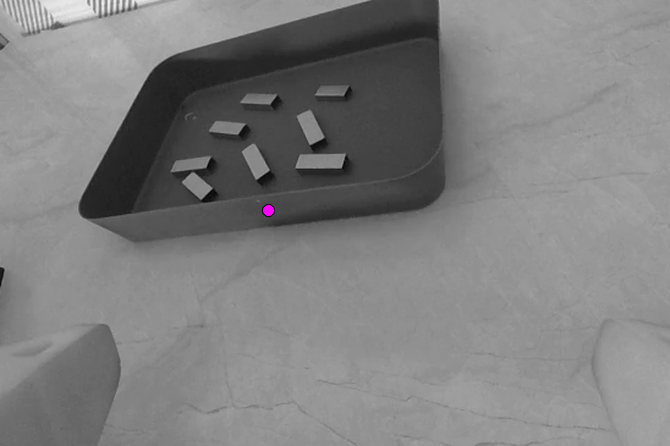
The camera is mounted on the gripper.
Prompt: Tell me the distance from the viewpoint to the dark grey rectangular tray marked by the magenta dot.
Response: 30.3 centimeters

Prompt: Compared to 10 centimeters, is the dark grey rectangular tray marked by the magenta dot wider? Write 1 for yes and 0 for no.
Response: 1

